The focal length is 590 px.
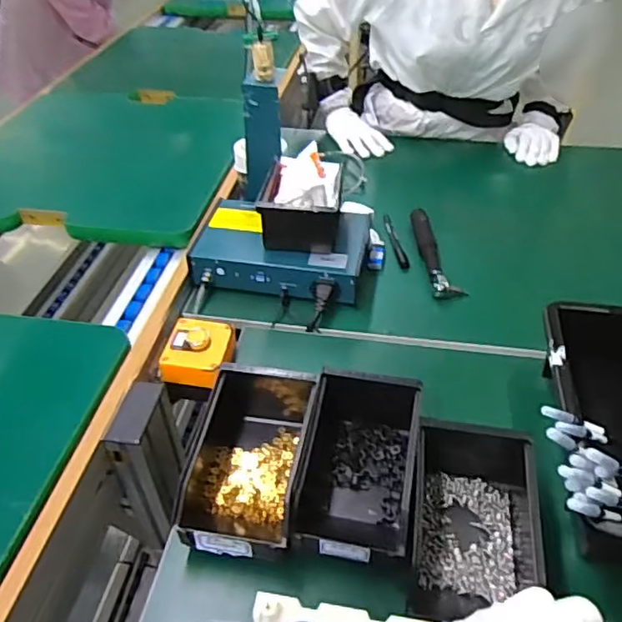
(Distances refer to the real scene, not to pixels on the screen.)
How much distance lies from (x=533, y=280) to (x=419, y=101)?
45.2 cm

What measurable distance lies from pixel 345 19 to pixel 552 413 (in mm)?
854

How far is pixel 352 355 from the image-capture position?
737 millimetres

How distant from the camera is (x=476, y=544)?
53.9 cm

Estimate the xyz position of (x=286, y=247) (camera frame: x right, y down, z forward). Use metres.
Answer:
(-0.032, -0.084, 0.776)

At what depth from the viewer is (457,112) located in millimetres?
1107

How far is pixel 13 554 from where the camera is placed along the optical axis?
0.50m

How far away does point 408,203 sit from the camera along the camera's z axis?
3.210 ft

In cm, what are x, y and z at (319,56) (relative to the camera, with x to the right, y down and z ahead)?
(1.7, -48.8, 112.4)

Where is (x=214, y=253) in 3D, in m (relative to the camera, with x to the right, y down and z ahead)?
(-0.130, -0.077, 0.791)

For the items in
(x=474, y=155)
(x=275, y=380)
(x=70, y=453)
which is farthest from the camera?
(x=474, y=155)

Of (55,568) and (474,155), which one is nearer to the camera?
(55,568)

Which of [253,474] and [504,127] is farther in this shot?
[504,127]

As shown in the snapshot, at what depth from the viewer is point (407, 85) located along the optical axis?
108.0cm

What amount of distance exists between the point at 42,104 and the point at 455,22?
33.33 inches

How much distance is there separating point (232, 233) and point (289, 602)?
0.55 meters

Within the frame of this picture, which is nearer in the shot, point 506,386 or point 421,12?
point 506,386

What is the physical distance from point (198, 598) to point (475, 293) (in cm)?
52.3

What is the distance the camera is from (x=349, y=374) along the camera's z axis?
598mm

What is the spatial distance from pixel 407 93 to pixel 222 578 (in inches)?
36.07

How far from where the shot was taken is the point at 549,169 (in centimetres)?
108.6

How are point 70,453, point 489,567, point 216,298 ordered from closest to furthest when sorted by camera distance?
point 489,567 → point 70,453 → point 216,298

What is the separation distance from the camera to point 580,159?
109.0cm
